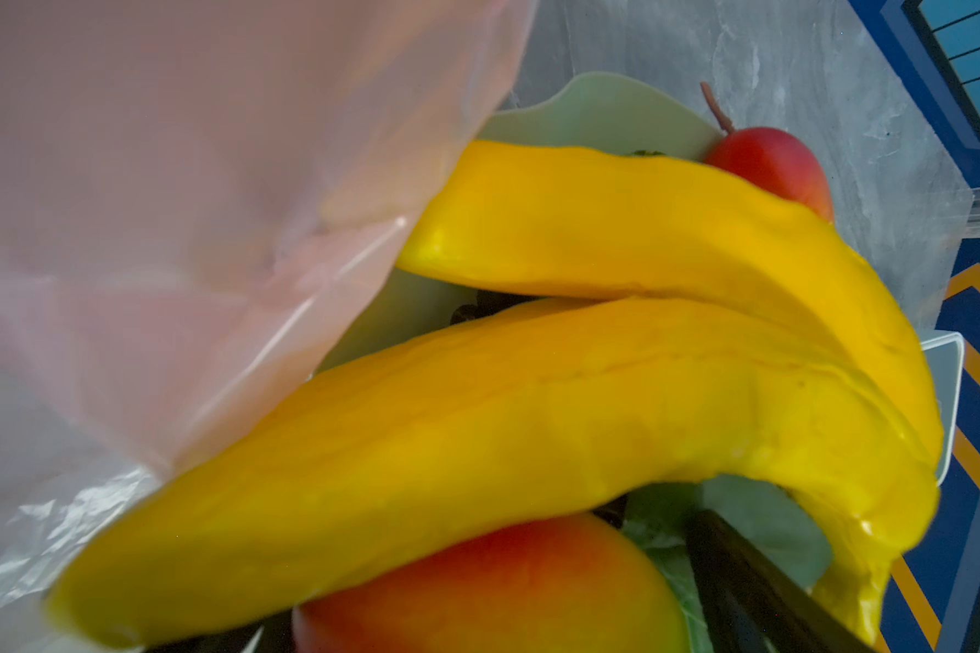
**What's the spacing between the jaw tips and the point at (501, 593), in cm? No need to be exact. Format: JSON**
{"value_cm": 4}

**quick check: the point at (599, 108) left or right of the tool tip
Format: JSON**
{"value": "right"}

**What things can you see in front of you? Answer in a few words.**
Bananas, red-orange fruits, pink plastic, green leaf

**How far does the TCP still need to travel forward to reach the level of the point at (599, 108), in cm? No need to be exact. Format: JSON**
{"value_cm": 10}

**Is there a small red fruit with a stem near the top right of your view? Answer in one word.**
Yes

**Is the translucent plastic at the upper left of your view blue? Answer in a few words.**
No, it's pink.

